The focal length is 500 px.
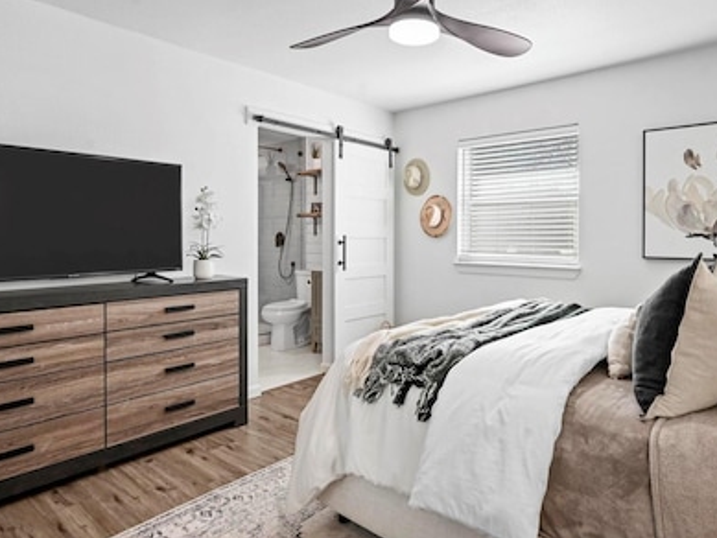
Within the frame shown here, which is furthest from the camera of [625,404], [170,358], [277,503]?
[170,358]

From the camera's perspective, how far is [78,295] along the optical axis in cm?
277

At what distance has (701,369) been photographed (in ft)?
4.44

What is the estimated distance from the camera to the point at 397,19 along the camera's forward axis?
7.00 ft

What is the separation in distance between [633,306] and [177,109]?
3.56 meters

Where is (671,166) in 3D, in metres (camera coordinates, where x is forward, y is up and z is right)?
(3.25, 0.72, 2.20)

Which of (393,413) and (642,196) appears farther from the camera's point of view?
(642,196)

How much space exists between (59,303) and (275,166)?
3.96 meters

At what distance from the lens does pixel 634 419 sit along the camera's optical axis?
139 cm

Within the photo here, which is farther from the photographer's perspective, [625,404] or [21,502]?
[21,502]

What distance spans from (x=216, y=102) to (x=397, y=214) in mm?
2124

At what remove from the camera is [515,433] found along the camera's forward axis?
154cm

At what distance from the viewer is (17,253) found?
2.83 meters

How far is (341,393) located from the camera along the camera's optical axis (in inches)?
83.2

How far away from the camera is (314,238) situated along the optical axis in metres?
6.00

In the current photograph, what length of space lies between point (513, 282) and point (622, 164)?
4.36 ft

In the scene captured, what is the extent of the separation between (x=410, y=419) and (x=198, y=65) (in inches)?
118

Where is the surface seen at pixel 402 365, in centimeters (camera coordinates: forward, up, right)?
(196, -37, 18)

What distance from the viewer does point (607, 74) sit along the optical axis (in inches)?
140

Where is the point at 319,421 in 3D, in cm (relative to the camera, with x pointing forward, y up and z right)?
(213, -62, -14)

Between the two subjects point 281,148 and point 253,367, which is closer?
point 253,367

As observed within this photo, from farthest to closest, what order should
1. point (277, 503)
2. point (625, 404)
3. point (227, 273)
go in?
1. point (227, 273)
2. point (277, 503)
3. point (625, 404)

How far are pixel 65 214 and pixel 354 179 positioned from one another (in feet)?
7.99
